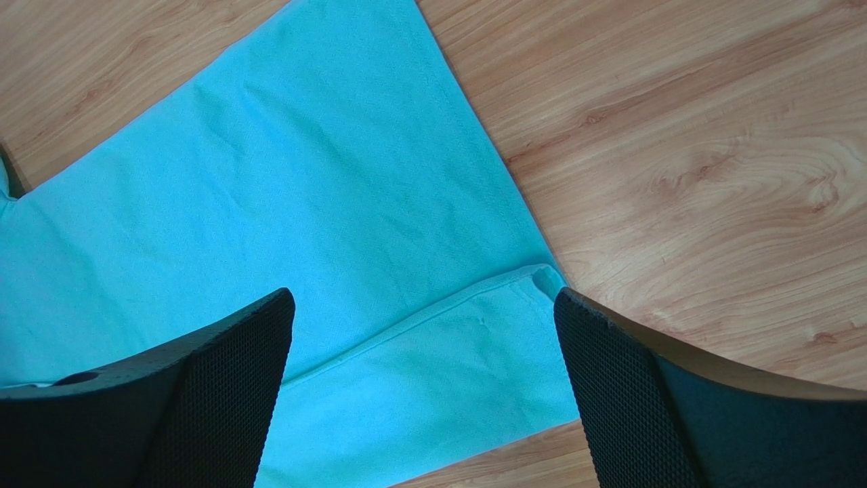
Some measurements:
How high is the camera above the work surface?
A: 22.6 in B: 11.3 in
B
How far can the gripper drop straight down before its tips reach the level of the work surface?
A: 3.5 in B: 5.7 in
B
